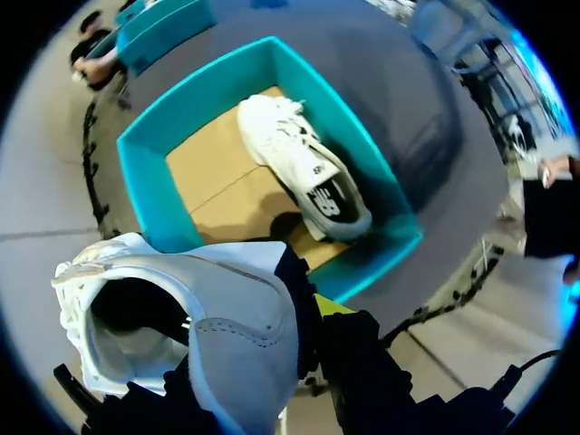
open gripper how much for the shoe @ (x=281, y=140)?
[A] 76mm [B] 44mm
[A]
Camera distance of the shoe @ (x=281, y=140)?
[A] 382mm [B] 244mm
[B]
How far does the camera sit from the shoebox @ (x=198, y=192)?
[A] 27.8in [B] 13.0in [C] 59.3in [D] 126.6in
[B]
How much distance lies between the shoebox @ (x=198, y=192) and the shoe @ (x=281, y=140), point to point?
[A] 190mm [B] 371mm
[A]
